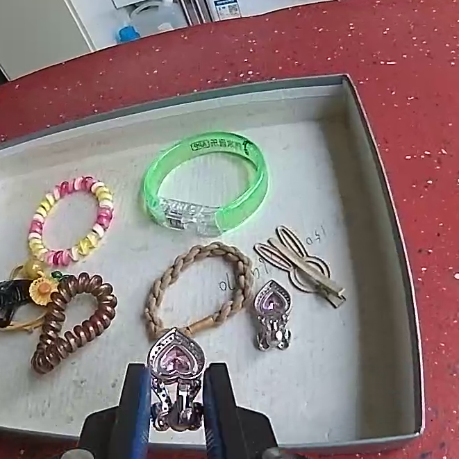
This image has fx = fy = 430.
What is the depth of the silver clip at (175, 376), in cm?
13.2
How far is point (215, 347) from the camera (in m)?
0.200
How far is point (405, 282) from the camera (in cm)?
15.6
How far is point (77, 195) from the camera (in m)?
0.289
